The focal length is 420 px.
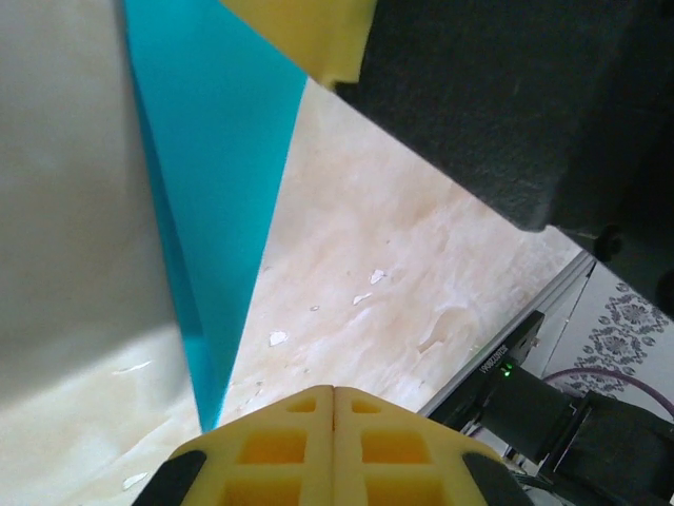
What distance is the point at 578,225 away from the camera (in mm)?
64

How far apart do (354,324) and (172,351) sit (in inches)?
3.05

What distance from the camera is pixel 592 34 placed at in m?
0.047

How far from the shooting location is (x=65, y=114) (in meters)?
0.066

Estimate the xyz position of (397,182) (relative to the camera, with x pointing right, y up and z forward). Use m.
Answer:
(0.023, 0.025, 0.141)

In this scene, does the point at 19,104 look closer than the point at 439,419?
Yes

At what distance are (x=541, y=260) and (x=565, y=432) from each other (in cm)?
13.3

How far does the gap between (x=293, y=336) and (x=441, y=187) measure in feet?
0.273

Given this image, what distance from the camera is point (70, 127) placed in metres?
0.067

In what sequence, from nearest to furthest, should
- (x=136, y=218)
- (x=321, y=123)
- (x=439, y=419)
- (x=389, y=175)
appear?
(x=136, y=218), (x=321, y=123), (x=389, y=175), (x=439, y=419)

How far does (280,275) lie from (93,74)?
0.225 ft

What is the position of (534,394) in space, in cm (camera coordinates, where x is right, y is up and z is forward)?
(16.6, -11.2, 33.3)

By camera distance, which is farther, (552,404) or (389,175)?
(552,404)

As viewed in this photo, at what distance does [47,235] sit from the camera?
7.2 centimetres

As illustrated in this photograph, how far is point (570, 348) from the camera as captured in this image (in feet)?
2.078

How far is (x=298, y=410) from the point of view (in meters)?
0.080

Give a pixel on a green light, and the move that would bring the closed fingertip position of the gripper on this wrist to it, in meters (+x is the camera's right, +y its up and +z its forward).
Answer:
[507, 373], offset (0.150, -0.065, 0.257)

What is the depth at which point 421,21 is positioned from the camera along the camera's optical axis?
4.9 centimetres
